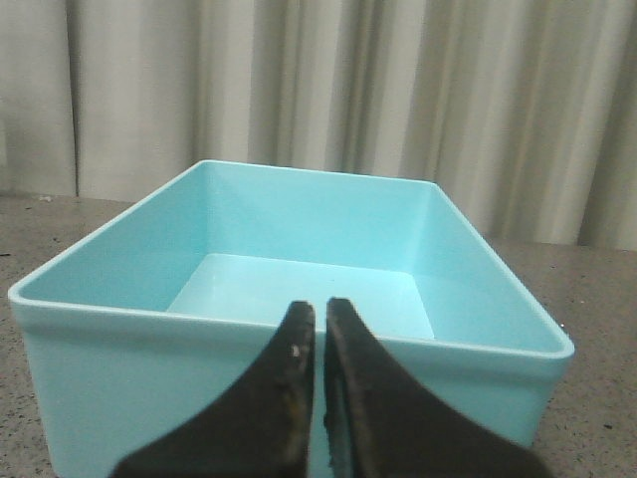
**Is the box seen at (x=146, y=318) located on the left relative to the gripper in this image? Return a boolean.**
True

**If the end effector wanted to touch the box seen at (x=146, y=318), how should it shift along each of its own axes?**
69 mm left, 36 mm down, 77 mm forward

